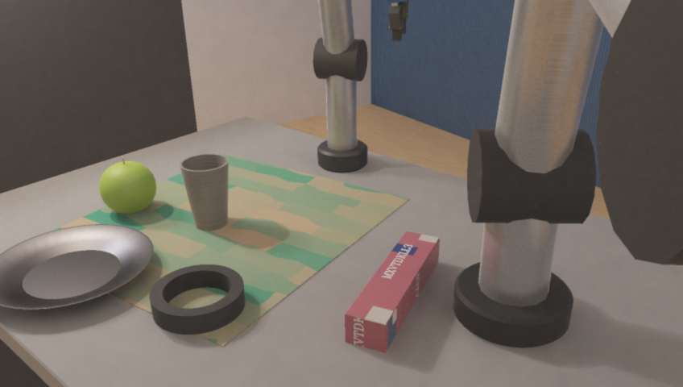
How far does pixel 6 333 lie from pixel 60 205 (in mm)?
321

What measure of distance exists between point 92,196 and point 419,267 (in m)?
0.570

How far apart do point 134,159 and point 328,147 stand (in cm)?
36.6

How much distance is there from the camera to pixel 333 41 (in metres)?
0.961

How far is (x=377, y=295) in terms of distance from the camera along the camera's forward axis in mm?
646

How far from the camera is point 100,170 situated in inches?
42.37

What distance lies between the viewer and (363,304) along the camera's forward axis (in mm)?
632

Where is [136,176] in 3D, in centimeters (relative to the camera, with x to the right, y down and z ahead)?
(-29.7, -2.5, 88.2)

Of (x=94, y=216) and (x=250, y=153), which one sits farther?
(x=250, y=153)

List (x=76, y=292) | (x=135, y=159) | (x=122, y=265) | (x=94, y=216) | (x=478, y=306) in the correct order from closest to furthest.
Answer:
(x=478, y=306) < (x=76, y=292) < (x=122, y=265) < (x=94, y=216) < (x=135, y=159)

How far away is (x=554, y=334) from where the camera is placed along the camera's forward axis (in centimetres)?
61.8

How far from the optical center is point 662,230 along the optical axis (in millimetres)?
191

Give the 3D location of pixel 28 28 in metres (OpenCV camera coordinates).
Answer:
(-0.594, -0.313, 1.153)

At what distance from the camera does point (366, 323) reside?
61.1 centimetres

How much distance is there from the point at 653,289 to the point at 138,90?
3.617 ft

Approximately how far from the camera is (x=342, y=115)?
102.0cm

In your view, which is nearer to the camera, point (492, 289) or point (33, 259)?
point (492, 289)
